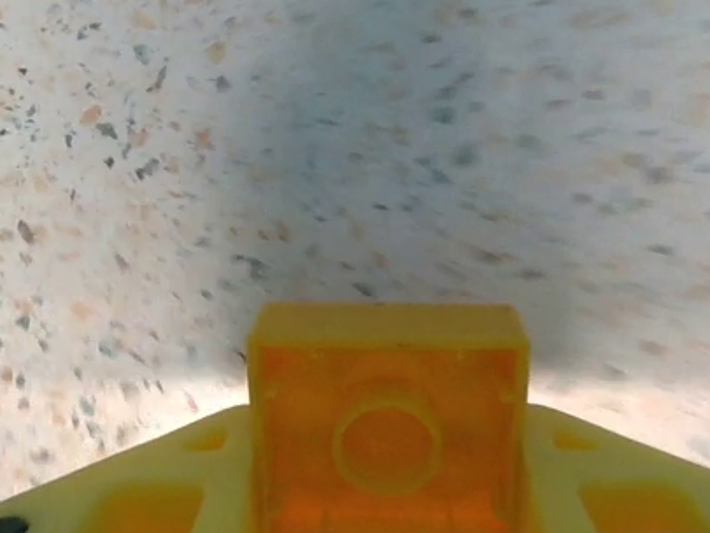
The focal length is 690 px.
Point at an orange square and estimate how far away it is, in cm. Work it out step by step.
Pixel: (390, 404)
Edge pixels: (255, 436), (520, 438)
Size in pixels = √((520 − 255)² + (438 − 436)²) = 265 px
Physical size ≈ 3.1 cm
Depth = focal length × physical size / size in pixels = 690 × 3.1 / 265 = 8.1 cm
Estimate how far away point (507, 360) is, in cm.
8.5
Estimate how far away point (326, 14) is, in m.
0.099
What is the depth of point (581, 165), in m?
0.104
